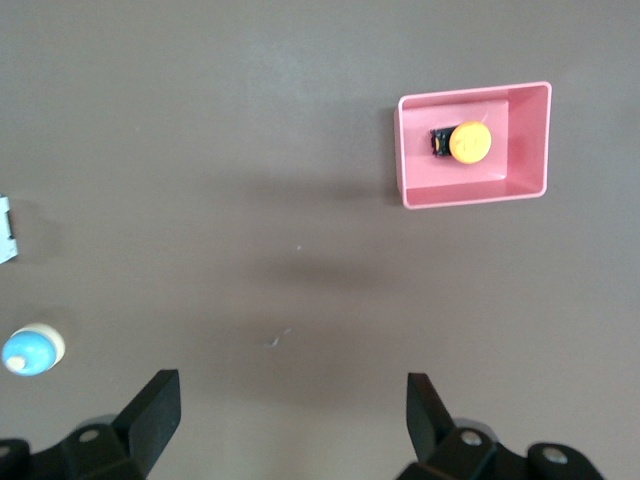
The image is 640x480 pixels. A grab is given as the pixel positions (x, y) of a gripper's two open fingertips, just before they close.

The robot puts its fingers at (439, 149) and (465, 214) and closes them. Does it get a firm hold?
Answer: No

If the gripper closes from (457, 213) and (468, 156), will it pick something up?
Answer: No

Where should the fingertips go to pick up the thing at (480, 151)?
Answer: [[456, 171], [464, 111]]

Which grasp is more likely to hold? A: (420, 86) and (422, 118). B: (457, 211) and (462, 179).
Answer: B

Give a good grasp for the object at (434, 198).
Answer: [[464, 181], [465, 208]]

